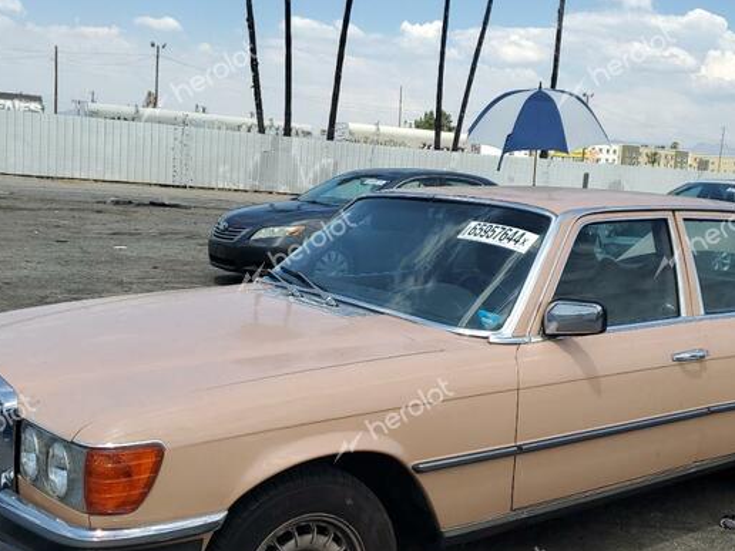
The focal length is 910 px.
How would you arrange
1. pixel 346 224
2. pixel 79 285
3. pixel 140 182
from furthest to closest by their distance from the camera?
pixel 140 182
pixel 79 285
pixel 346 224

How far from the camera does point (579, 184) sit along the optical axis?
115 feet

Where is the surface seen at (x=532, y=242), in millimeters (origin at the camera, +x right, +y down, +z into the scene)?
(673, -134, 3714)

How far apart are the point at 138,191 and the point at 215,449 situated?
24940 millimetres

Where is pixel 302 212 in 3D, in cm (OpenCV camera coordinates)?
(-75, -73, 1066)

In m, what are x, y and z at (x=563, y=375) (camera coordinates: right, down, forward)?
(0.76, 0.38, 3.48)

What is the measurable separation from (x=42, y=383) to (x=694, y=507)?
3372mm

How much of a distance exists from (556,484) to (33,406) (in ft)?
6.43

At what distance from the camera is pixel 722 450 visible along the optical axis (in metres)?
4.20

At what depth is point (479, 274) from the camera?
3719 millimetres

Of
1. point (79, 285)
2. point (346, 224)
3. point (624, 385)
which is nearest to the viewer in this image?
point (624, 385)

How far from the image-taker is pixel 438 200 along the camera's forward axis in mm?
4238

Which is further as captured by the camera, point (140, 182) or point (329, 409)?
point (140, 182)

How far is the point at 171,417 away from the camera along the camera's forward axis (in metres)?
2.66

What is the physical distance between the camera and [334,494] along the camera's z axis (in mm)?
2901

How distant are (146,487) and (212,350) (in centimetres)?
64

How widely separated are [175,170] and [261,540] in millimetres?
28460

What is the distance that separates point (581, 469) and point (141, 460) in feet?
6.00

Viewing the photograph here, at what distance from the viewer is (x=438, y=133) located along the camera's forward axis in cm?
3974

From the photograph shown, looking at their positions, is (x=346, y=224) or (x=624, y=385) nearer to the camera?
(x=624, y=385)

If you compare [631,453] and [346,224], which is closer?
[631,453]

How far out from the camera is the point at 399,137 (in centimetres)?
5684

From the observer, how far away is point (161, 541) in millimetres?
2621
